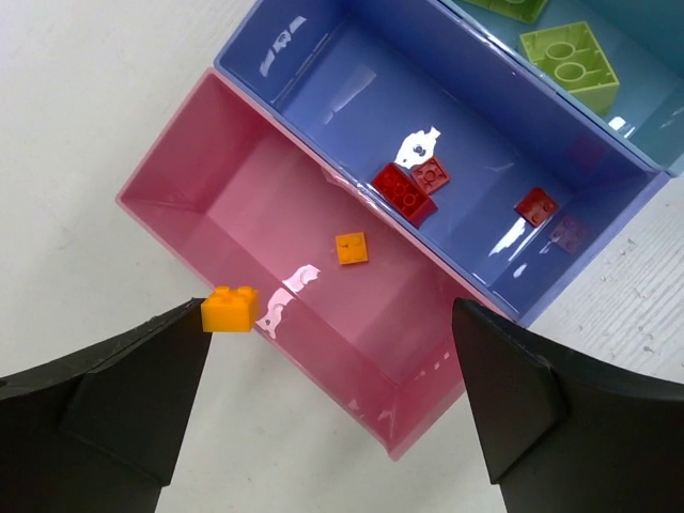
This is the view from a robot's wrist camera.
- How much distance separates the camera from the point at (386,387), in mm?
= 224
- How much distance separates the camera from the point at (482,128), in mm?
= 222
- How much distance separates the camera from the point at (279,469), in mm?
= 258
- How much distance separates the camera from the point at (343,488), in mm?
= 251
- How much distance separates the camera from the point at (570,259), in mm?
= 158
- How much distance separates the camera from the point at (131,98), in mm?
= 261
